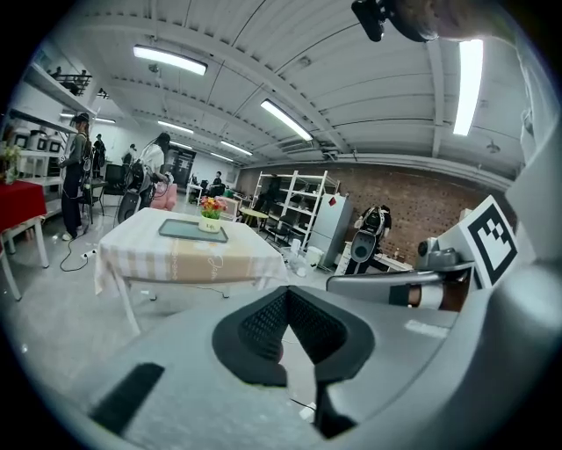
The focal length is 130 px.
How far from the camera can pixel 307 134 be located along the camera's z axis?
7.565 feet

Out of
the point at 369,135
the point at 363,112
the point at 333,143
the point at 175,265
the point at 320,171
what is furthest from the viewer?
the point at 320,171

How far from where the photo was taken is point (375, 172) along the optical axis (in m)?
2.511

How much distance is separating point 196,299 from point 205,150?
634.0cm

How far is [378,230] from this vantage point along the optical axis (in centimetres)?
163.2

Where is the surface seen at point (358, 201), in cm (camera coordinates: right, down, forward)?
(170.8, -48.6, 277.5)

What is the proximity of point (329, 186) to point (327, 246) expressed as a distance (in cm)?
162.8

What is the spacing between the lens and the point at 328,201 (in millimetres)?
2671

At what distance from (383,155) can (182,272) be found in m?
3.244

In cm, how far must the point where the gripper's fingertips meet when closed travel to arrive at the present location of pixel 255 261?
53.8

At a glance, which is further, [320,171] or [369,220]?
[320,171]

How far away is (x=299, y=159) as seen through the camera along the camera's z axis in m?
4.120

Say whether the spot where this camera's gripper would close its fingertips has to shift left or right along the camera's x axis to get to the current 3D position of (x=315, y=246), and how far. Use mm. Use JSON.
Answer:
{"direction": "right", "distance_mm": 675}

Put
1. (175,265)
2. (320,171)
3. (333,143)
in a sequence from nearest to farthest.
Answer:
1. (175,265)
2. (333,143)
3. (320,171)

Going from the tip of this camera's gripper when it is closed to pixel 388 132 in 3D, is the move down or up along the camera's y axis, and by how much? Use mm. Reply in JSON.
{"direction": "up", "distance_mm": 1738}

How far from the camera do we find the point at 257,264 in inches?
24.65

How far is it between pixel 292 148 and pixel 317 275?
3.414m

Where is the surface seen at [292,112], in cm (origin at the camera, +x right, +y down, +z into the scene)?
(18.5, -225.9, 223.4)

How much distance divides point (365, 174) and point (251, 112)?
3044 mm

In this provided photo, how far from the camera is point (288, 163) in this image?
465.4cm

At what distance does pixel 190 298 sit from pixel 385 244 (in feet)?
10.379

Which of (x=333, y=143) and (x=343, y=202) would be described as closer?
(x=343, y=202)

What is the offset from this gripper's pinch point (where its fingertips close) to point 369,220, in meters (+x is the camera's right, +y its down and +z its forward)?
(1.256, -0.096, 1.658)

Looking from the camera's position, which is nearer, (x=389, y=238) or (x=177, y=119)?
(x=389, y=238)

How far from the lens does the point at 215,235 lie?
2.272 feet

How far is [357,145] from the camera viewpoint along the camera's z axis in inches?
105.11

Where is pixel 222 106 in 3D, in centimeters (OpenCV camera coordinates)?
(-148.1, -282.1, 243.4)
